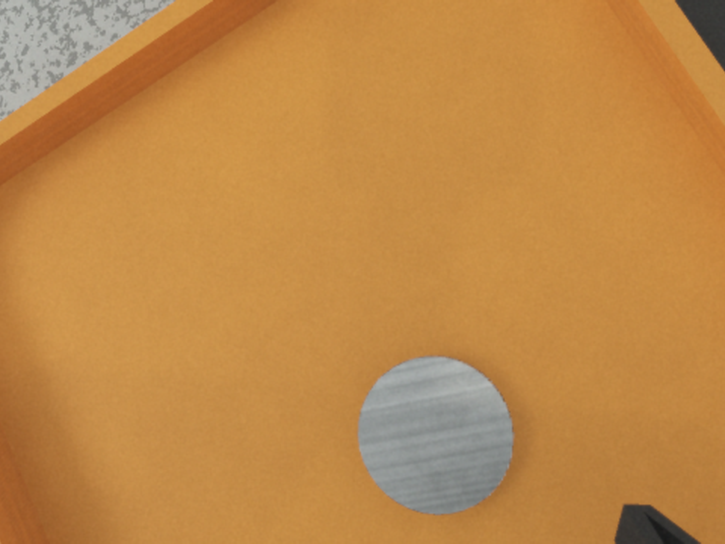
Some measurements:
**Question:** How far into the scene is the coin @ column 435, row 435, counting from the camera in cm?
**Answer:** 11.0 centimeters

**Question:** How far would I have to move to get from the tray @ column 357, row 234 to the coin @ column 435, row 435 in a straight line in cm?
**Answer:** 3.6 centimeters

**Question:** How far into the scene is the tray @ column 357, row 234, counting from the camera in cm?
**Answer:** 11.8 centimeters

